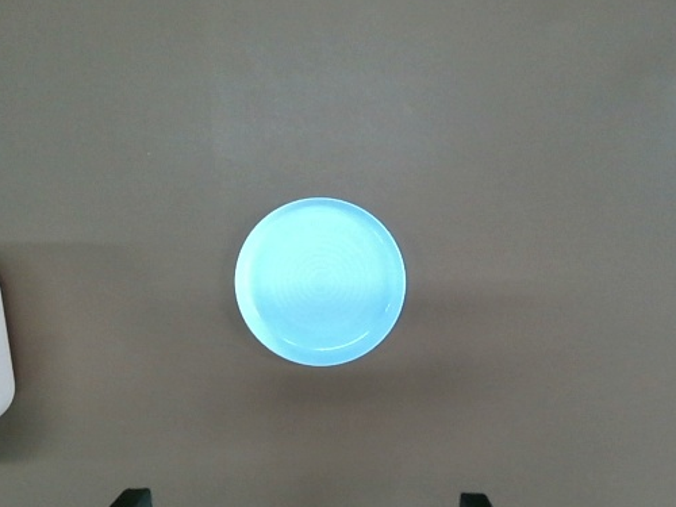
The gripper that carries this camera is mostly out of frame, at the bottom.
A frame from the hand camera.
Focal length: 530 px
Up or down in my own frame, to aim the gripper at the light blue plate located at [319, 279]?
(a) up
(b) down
a
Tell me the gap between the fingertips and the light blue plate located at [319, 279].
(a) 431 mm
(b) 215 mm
a
